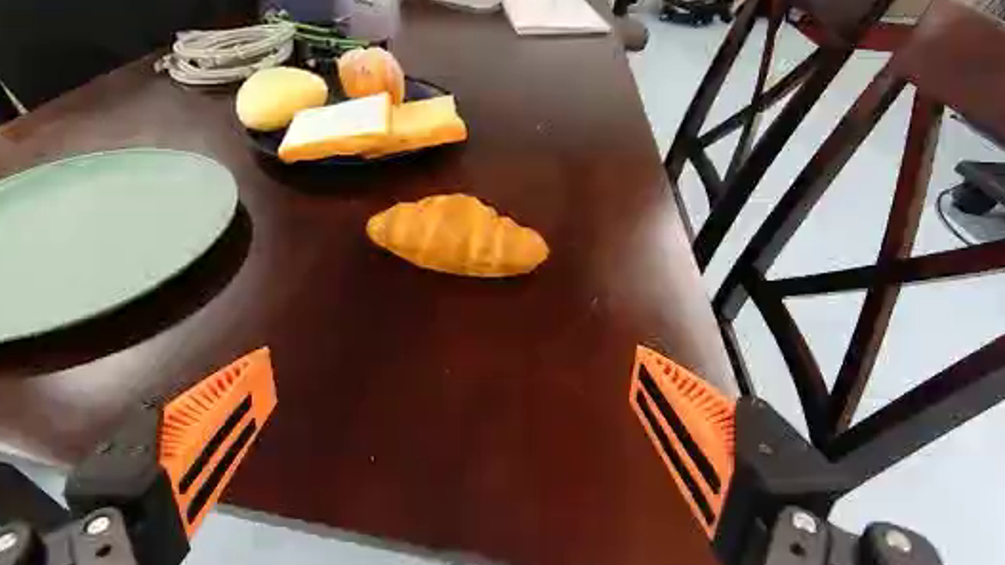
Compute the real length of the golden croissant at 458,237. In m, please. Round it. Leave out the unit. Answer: 0.14
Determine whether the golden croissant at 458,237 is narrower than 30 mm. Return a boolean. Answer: false
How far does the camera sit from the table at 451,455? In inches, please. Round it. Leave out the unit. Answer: 9
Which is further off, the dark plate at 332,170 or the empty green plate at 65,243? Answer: dark plate
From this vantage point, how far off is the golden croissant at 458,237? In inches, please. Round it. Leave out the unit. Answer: 13
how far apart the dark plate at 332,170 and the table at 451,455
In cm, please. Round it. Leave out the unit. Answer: 32
